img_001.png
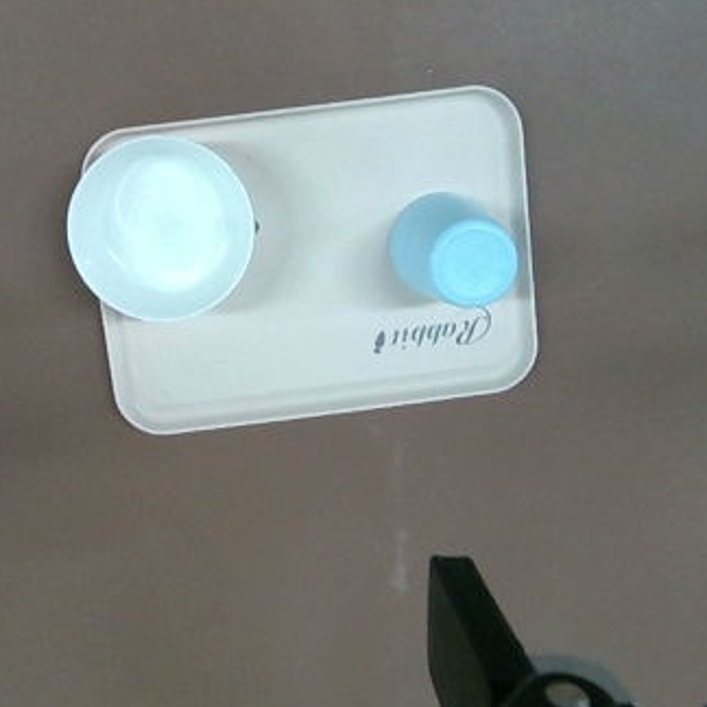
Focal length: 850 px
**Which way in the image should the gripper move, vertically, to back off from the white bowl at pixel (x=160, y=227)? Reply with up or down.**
Down

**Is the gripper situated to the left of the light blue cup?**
Yes

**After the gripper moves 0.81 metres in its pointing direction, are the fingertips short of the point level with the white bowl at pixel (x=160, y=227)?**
No

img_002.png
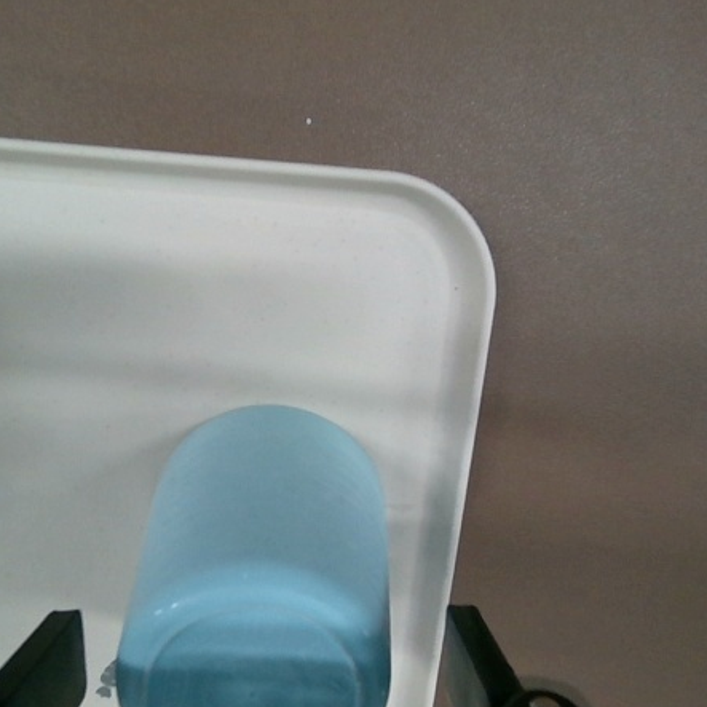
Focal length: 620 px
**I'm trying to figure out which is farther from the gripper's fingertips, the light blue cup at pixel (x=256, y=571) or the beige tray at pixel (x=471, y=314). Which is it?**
The beige tray

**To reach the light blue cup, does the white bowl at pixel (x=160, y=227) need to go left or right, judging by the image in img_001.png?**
Right

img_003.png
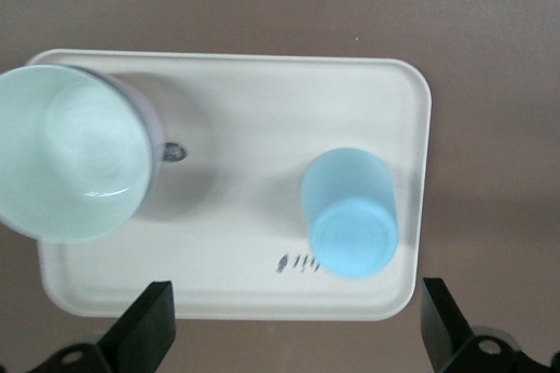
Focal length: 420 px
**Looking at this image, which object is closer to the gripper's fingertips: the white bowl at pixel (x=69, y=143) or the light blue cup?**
The light blue cup

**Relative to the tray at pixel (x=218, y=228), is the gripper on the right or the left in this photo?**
Right

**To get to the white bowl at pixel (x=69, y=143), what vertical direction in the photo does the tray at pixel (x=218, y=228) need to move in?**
Up

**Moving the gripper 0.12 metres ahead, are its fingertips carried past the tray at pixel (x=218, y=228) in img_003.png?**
No

